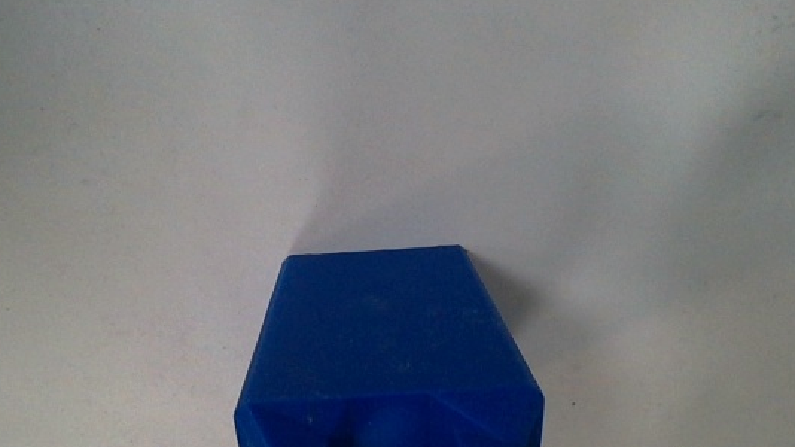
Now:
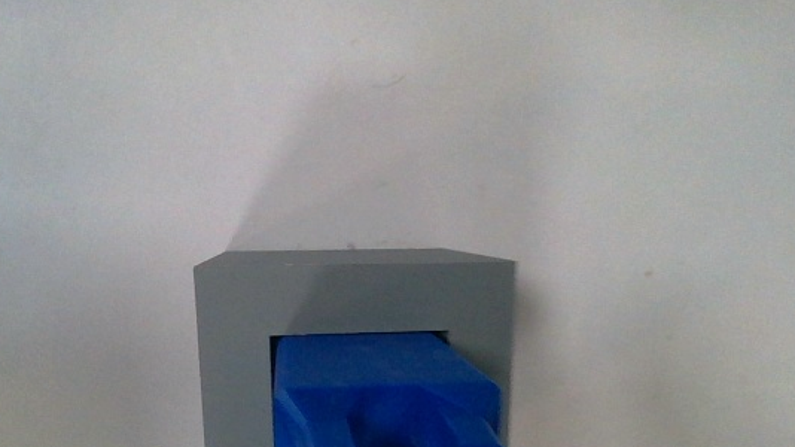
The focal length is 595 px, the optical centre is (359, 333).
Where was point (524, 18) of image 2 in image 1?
out of view
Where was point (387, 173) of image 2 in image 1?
out of view
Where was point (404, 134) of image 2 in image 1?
out of view
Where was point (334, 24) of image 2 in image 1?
out of view
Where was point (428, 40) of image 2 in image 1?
out of view
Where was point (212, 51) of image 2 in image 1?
out of view
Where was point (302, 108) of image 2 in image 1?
out of view
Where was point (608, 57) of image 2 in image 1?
out of view
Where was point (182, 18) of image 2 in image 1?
out of view
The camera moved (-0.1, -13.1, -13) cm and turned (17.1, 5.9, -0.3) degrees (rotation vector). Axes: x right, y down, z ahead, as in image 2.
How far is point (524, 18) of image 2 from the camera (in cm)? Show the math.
Same point in image 1: out of view, so can't triangulate
Estimated depth ≈ 23.3 cm
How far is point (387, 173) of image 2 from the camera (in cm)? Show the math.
Same point in image 1: out of view, so can't triangulate
Estimated depth ≈ 23.8 cm
